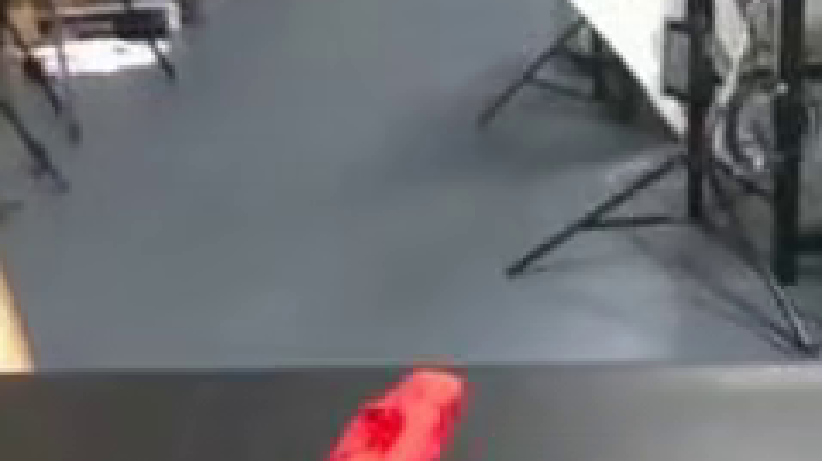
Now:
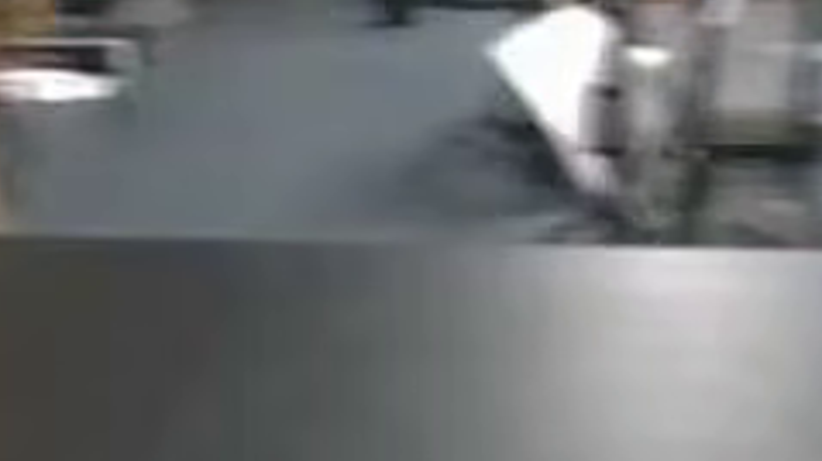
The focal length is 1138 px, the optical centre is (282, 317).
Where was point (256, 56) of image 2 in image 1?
[310, 4]
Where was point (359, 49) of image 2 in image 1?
out of view
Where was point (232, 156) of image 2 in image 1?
[286, 118]
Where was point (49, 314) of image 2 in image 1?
out of view
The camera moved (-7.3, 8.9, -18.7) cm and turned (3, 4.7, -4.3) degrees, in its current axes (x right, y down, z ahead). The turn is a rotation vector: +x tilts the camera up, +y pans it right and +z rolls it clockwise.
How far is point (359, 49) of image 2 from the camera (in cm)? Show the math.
Same point in image 1: out of view, so can't triangulate
Estimated depth ≈ 516.2 cm
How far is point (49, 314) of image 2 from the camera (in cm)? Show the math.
Same point in image 1: out of view, so can't triangulate
Estimated depth ≈ 58.2 cm
